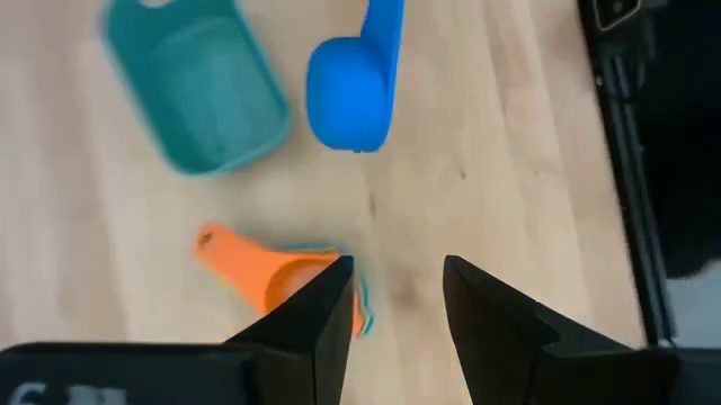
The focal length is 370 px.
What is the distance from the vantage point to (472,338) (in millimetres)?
84

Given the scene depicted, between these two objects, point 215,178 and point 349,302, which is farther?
point 215,178

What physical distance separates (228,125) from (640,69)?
0.372 meters

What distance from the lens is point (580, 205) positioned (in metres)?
0.346

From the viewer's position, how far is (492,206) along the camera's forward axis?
1.121 feet

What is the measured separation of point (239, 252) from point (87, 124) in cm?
19.6

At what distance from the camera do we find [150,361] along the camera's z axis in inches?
1.39

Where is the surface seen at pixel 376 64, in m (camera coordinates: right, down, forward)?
(0.006, -0.070, 0.179)

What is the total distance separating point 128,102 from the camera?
32.7cm

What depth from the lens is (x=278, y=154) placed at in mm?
333

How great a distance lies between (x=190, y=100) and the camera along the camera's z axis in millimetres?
327

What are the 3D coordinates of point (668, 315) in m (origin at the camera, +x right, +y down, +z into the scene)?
(0.292, 0.104, 0.345)

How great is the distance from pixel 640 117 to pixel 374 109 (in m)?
0.310

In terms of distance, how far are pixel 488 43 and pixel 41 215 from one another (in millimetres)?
437

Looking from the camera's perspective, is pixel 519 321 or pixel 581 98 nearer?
pixel 519 321

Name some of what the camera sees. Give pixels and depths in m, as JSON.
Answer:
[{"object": "orange cup", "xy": [270, 276], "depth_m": 0.270}]

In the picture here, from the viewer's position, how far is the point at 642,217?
1.132ft
